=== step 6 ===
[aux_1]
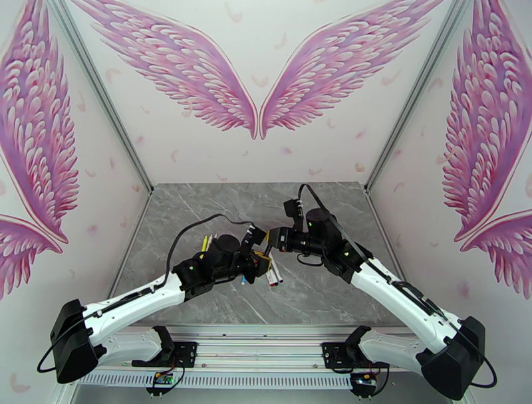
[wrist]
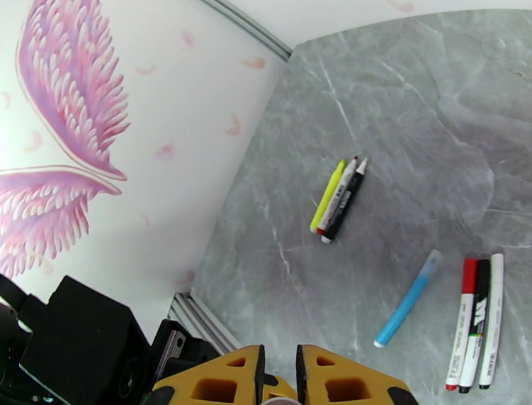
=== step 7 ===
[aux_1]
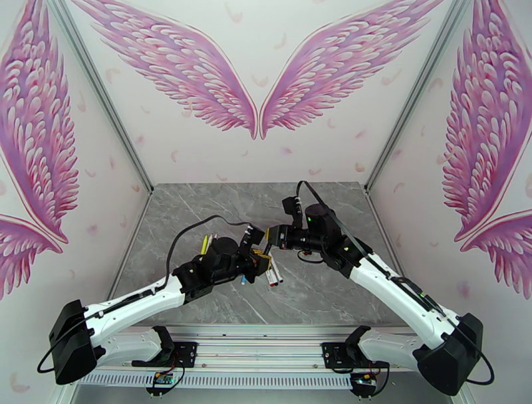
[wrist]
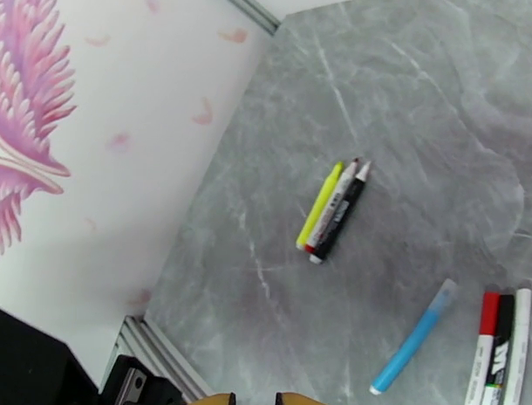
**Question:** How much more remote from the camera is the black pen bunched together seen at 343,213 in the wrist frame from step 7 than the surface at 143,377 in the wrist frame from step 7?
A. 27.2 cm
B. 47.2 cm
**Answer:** A

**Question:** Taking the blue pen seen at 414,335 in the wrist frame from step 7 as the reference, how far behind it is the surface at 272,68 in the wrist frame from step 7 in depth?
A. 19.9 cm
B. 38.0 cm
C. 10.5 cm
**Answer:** B

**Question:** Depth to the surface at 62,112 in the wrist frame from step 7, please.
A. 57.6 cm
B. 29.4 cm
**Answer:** A

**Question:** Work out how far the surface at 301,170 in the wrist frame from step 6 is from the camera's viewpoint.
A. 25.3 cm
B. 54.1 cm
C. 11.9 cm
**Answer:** B

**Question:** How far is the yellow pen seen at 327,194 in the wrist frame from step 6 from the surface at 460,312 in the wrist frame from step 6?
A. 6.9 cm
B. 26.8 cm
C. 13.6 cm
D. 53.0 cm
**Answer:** B

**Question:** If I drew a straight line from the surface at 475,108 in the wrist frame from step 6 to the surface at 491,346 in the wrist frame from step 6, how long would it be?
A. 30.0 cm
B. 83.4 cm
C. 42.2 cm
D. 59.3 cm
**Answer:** A

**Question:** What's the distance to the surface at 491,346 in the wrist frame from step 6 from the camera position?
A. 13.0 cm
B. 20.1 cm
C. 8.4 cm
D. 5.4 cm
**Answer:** B

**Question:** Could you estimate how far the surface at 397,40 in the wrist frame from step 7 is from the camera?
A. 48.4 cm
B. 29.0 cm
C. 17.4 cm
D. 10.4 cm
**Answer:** A

